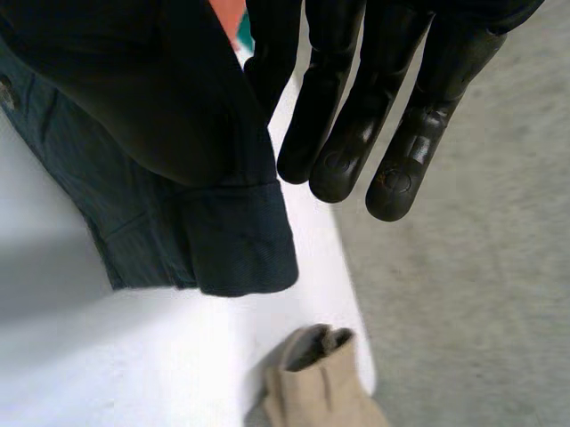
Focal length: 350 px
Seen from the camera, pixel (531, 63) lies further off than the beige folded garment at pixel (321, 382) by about 227 mm.
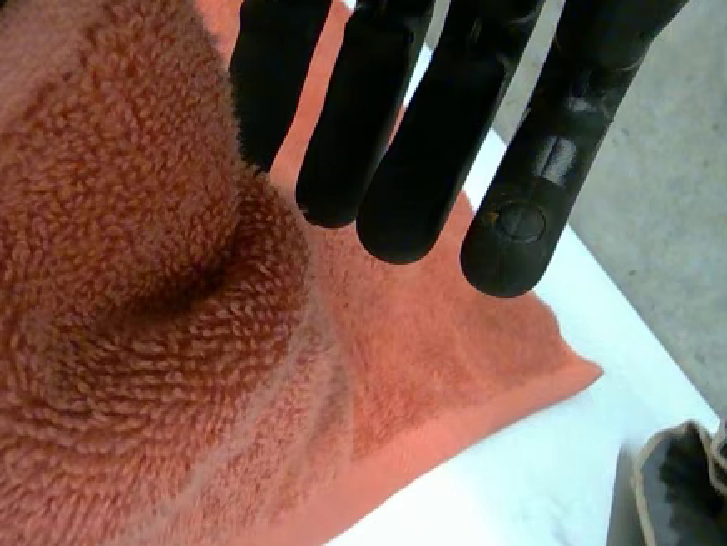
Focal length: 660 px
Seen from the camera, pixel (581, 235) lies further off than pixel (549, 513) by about 347 mm.
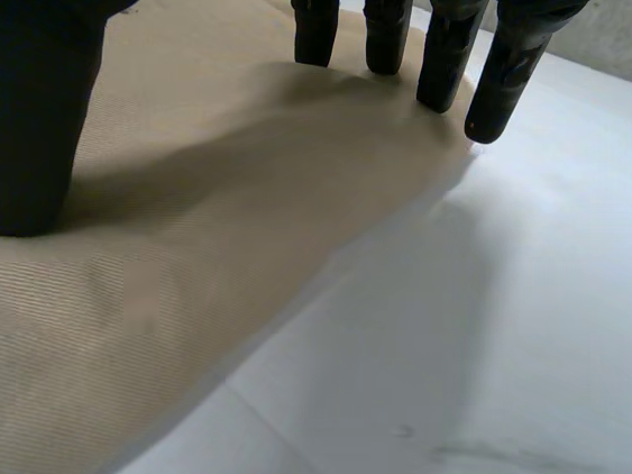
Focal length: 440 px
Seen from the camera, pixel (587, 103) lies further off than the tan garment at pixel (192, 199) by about 251 mm.
